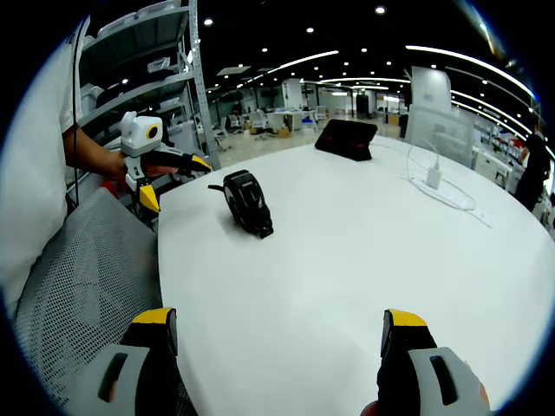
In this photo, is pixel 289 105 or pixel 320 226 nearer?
pixel 320 226

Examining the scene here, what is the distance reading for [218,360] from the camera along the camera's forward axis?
0.423ft

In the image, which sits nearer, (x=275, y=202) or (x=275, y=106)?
(x=275, y=202)

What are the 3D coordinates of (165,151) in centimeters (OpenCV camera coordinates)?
(-22.3, -13.4, 28.7)

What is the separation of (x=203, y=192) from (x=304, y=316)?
1.267ft

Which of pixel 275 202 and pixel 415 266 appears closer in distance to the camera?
pixel 415 266

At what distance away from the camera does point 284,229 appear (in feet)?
0.919

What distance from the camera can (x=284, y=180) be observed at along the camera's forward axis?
1.391ft

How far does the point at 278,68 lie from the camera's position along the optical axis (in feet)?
14.237

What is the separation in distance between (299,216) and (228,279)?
0.507 ft

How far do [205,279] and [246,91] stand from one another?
6478 mm

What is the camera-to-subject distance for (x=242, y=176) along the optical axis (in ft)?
0.886

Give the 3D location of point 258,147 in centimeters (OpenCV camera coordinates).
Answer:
(-41.7, -142.6, 338.7)

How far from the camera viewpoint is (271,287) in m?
0.198

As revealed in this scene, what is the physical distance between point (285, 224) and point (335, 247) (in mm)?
89

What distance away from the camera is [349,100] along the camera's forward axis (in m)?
4.773

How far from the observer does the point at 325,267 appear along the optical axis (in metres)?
0.213

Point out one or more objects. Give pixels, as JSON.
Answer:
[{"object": "grey mesh chair", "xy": [79, 277]}]
